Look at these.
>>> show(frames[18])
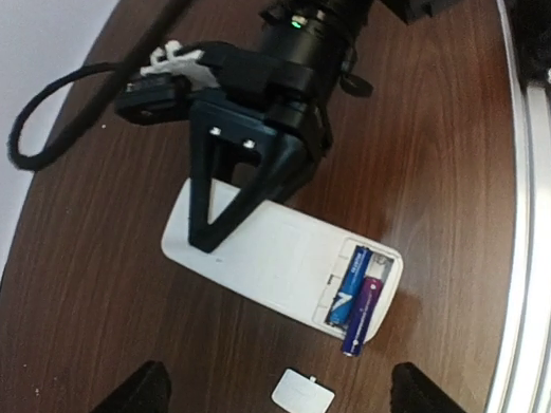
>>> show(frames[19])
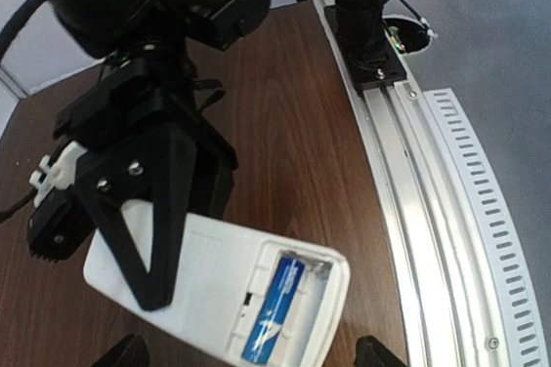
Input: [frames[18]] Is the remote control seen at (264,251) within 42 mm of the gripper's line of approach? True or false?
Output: true
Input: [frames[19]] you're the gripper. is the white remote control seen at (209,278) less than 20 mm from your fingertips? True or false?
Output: false
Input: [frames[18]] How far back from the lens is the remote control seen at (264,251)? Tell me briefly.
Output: Roughly 188 mm from the viewpoint.
